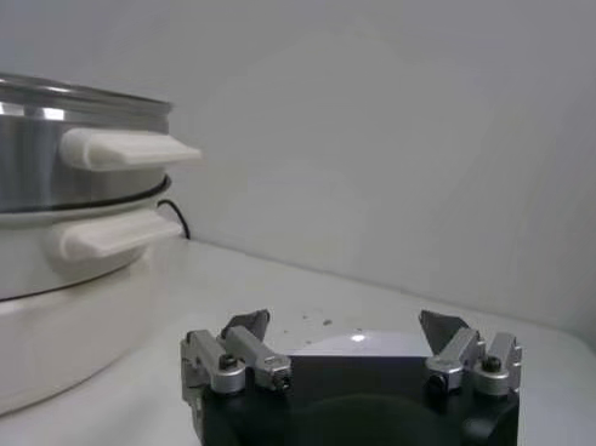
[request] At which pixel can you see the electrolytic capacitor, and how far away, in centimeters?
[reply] This photo doesn't show any electrolytic capacitor.
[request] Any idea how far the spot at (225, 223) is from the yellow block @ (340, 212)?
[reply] I can't find the yellow block in this picture.
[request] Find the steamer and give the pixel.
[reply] (33, 217)
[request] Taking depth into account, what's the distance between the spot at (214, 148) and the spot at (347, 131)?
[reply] About 21 centimetres.
